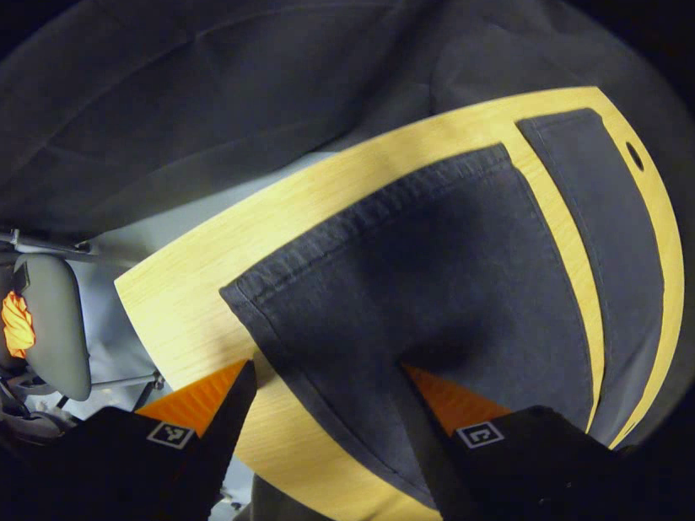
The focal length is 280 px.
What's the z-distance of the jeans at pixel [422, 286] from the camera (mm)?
154
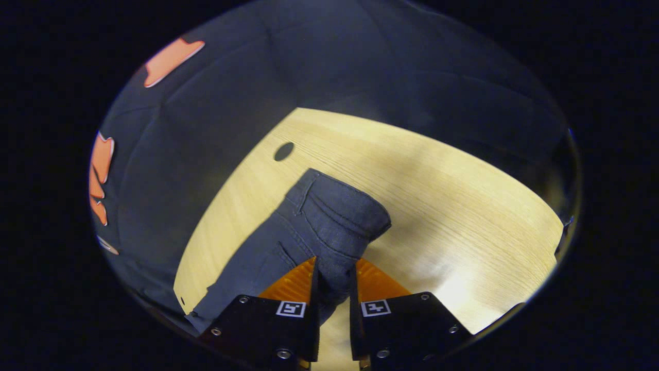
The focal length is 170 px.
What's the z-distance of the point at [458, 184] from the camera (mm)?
153
